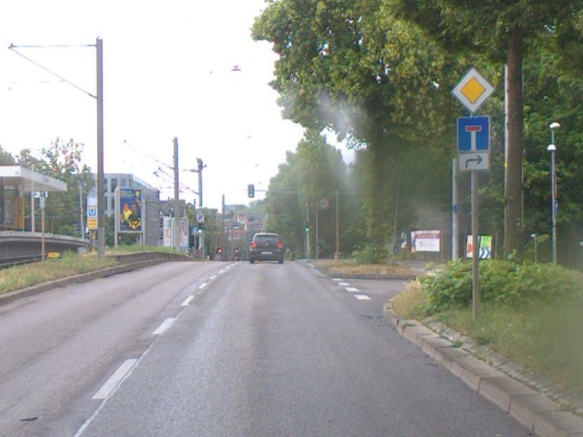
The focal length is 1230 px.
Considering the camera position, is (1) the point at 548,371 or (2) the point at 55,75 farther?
(2) the point at 55,75

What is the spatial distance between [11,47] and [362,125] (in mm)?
12620

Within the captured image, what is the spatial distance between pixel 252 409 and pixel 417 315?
8.22 metres

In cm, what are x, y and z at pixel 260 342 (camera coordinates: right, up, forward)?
(-39, -146, 1518)

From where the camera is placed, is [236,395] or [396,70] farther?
[396,70]

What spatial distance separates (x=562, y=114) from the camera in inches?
2234

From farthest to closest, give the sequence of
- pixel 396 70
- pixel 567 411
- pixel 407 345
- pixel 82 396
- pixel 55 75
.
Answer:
pixel 55 75, pixel 396 70, pixel 407 345, pixel 82 396, pixel 567 411

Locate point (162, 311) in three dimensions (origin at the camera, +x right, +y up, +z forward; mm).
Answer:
(-2152, -1483, 20549)

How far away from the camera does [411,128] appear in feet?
122

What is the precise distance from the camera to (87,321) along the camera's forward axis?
18.7 m

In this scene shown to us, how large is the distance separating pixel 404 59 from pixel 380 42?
3.10 feet

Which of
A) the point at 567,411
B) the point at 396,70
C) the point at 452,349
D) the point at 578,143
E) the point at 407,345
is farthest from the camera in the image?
the point at 578,143

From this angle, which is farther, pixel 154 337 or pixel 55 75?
pixel 55 75

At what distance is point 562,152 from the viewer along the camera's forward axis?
57531 millimetres

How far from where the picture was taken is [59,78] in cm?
4209

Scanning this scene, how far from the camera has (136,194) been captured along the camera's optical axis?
2109 inches

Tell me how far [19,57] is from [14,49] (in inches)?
15.1

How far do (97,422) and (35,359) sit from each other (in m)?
4.53

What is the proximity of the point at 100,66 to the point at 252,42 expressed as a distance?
569cm

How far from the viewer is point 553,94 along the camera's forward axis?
62.3 m

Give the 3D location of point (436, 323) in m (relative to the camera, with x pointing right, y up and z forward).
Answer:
(1.92, -1.34, 16.43)

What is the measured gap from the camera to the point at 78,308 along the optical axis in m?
21.6

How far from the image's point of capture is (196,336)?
1600 centimetres
